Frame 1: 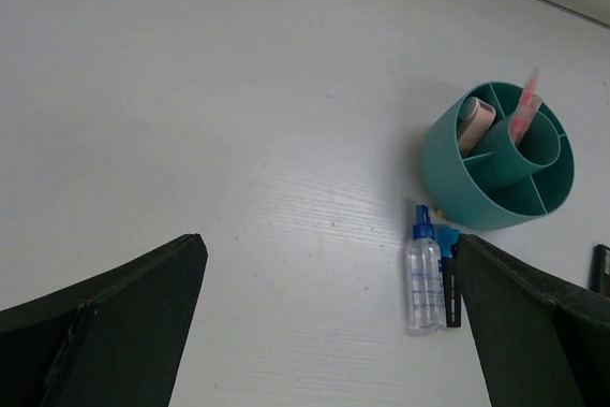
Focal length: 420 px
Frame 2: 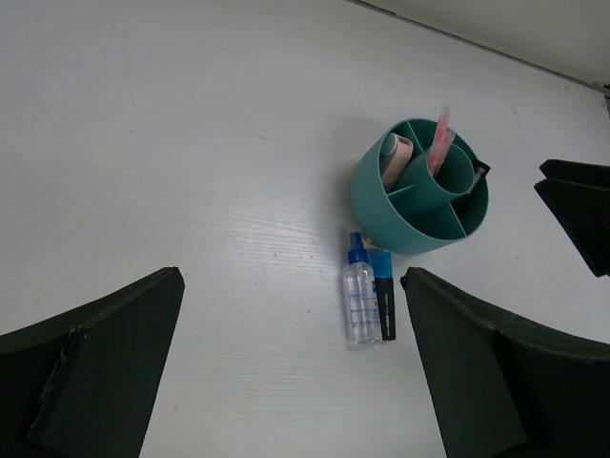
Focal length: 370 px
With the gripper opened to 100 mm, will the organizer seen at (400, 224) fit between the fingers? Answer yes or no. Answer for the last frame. no
